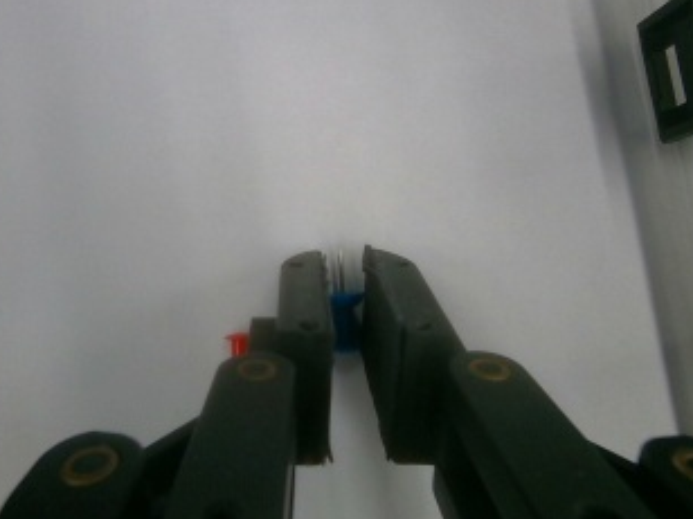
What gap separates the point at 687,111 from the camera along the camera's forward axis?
102 millimetres

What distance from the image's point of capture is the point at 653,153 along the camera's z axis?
0.119 metres

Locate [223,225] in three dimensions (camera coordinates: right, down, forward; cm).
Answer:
(-2.9, -0.8, 11.2)

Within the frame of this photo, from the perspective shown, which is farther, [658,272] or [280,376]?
[658,272]

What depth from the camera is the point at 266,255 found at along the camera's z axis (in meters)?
0.112

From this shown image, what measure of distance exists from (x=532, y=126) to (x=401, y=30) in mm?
38

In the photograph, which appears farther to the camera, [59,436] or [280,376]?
[59,436]

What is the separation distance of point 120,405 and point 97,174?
2.16 inches

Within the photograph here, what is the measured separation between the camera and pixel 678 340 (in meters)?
0.118

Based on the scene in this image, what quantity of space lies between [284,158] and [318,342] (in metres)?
0.057

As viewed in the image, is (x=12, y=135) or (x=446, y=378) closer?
(x=446, y=378)

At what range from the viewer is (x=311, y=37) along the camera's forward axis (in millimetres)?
115

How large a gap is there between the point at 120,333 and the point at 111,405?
0.67 inches

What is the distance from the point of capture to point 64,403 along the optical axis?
0.109 meters

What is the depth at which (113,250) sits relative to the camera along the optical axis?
0.362ft

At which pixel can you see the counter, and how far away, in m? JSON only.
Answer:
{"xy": [160, 158], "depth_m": 0.112}

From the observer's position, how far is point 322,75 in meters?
0.115

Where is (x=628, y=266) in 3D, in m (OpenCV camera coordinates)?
(0.064, 0.002, 0.118)
